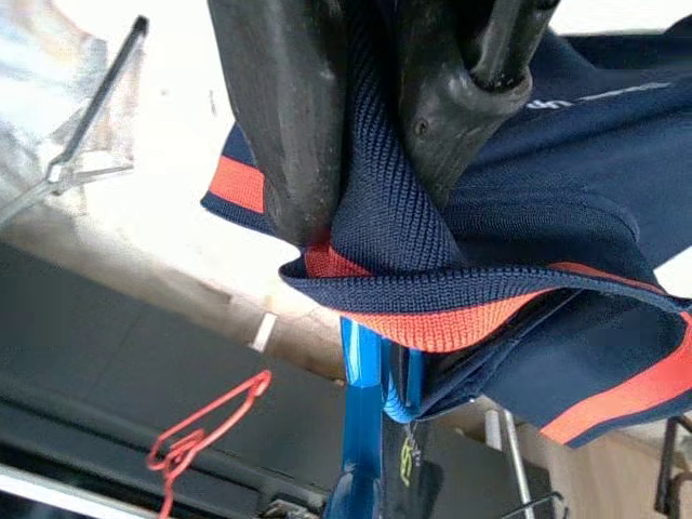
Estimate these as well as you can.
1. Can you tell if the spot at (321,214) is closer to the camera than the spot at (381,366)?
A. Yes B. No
A
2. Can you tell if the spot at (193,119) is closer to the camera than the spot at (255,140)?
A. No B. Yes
A
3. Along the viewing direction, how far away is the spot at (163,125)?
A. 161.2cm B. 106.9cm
B
